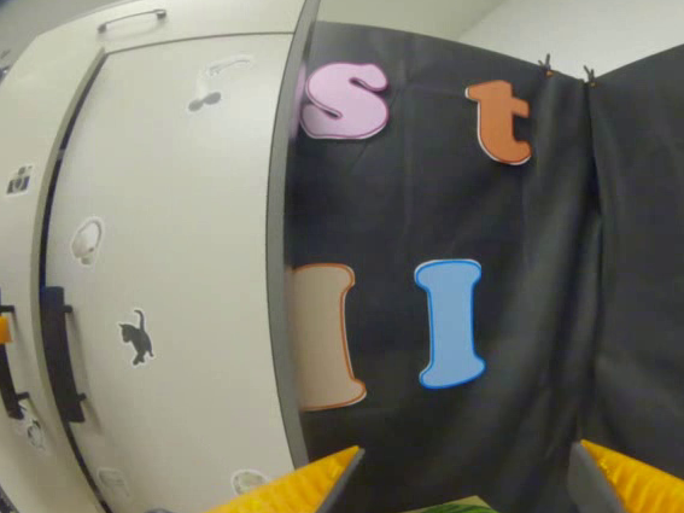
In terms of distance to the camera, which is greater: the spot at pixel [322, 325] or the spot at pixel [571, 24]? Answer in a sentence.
The spot at pixel [571, 24] sits farther back.
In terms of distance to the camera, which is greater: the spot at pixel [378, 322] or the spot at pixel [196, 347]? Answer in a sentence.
The spot at pixel [378, 322] sits farther back.
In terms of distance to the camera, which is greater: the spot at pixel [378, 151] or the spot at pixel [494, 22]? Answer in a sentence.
The spot at pixel [494, 22] sits farther back.
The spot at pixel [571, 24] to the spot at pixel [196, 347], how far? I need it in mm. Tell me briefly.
Roughly 1462mm in a straight line.
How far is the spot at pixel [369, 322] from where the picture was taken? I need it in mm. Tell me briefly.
About 800mm from the camera.
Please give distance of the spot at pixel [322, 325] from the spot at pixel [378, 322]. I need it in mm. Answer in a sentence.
It's about 118mm.
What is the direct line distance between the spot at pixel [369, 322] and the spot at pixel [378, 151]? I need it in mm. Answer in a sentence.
It comes to 415mm.
